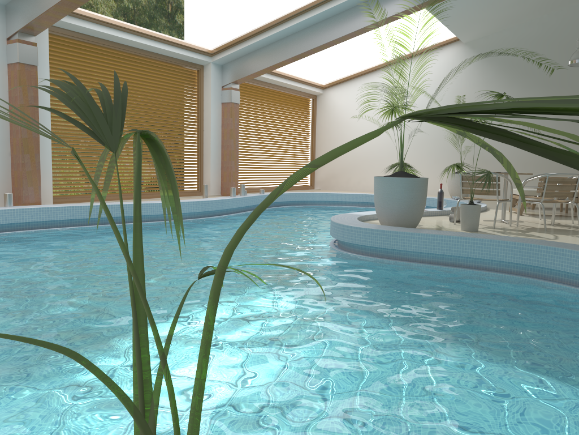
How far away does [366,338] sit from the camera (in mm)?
2980

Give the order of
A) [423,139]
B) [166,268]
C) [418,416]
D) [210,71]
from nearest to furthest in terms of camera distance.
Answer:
[418,416] → [166,268] → [210,71] → [423,139]

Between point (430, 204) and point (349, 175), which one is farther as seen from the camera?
point (349, 175)

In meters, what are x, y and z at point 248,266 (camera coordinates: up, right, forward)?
(-0.49, -0.41, 5.03)

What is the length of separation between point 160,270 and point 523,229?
183 inches

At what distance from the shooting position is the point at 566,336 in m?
3.10

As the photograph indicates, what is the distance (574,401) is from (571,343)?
86 cm

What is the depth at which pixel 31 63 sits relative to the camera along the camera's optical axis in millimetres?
7631

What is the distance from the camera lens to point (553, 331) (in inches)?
126

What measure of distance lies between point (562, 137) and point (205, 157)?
8.82 meters

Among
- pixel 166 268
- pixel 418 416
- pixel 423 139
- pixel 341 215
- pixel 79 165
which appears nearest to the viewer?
pixel 418 416

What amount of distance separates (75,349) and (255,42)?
30.2 ft

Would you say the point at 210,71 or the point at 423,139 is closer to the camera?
the point at 210,71

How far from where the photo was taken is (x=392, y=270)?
16.4 feet

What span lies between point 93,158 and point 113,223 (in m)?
10.0

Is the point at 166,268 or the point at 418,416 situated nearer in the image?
the point at 418,416

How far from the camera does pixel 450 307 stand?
3.69 m

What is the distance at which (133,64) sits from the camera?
33.3ft

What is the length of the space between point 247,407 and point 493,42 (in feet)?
44.3

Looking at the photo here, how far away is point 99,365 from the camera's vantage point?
2507 mm

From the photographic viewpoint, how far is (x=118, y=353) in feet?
8.78

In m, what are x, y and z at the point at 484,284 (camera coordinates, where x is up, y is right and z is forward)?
(-0.60, 1.73, 4.46)

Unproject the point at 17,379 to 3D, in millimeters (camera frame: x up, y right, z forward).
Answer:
(-751, -1263, 2332)
